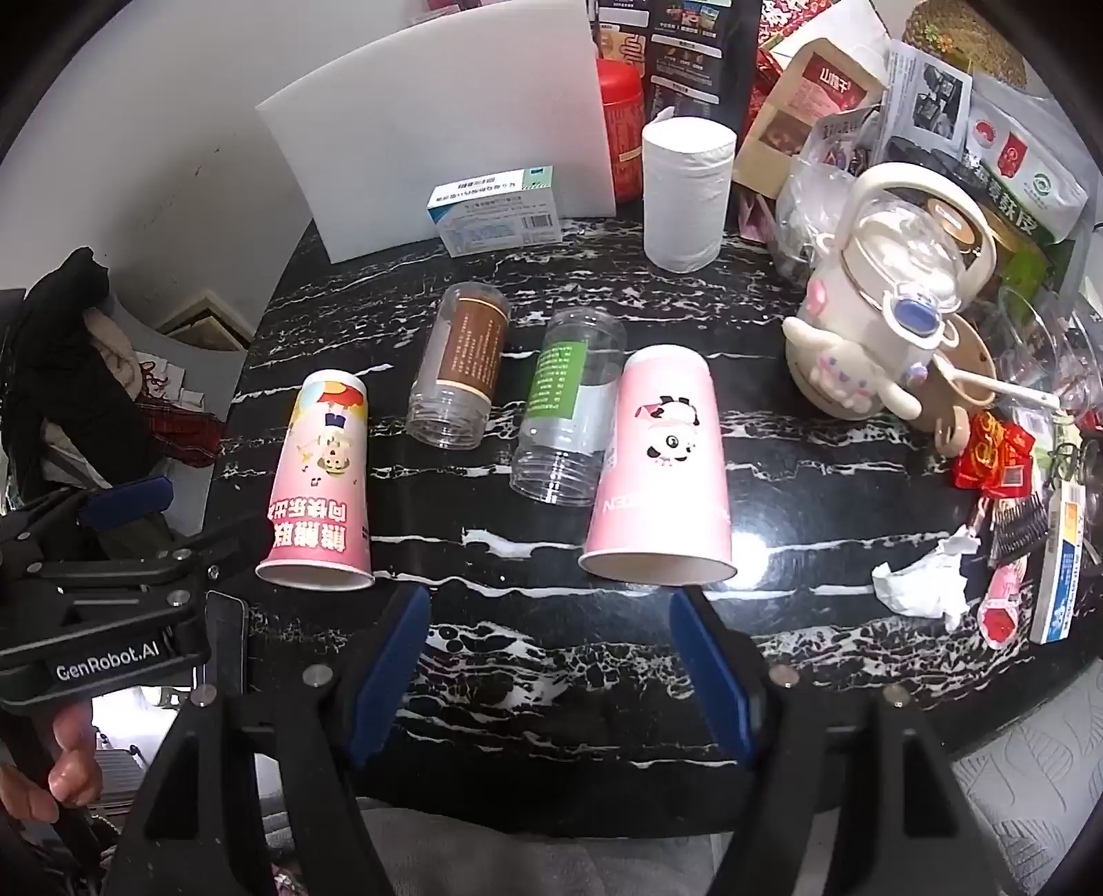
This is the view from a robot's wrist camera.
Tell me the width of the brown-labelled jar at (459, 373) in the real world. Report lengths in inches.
About 2.1in across.
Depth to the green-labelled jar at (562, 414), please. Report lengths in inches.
Its depth is about 9.8in.
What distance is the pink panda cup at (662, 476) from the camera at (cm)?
I'd say 20.7cm.
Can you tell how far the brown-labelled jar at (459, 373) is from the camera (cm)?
Its depth is about 27.6cm.
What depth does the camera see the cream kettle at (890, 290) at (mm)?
150mm, roughly.
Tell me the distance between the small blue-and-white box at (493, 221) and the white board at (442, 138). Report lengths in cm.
About 10.5cm, straight-line.
